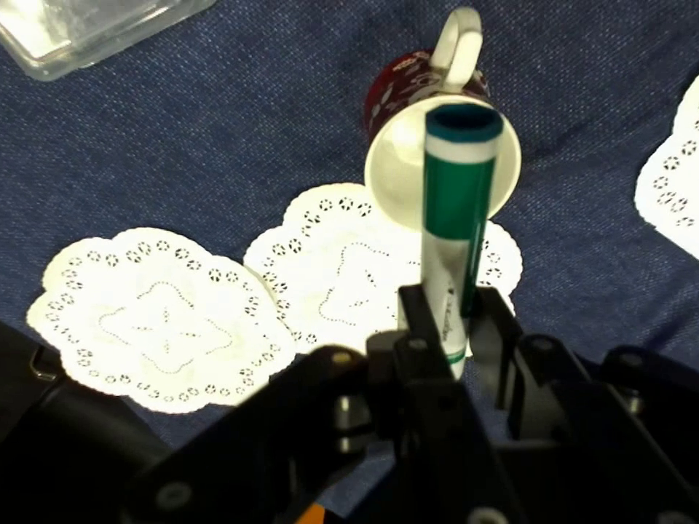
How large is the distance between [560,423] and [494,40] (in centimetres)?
32.5

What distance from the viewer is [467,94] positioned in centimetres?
30.2

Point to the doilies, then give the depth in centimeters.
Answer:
(160, 328), 52.4 centimeters

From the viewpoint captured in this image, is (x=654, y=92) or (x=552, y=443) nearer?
(x=552, y=443)

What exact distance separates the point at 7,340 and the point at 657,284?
1.440 m

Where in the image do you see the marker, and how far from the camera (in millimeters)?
(455,221), 144 millimeters

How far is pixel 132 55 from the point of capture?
0.362m

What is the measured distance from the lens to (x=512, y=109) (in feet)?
1.284

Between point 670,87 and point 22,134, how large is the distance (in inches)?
18.62

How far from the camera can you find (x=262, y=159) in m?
0.414

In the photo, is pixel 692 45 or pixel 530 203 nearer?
pixel 692 45

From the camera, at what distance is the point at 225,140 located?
1.329 feet

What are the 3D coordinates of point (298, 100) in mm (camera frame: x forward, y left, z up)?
(385, 37, 117)

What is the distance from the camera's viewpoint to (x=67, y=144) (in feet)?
1.322

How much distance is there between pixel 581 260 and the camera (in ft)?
1.562

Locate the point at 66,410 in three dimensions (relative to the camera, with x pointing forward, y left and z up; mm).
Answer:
(1054, 556, -293)

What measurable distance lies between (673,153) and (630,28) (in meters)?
0.110

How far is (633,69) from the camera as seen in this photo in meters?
0.374

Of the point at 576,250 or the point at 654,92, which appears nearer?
the point at 654,92
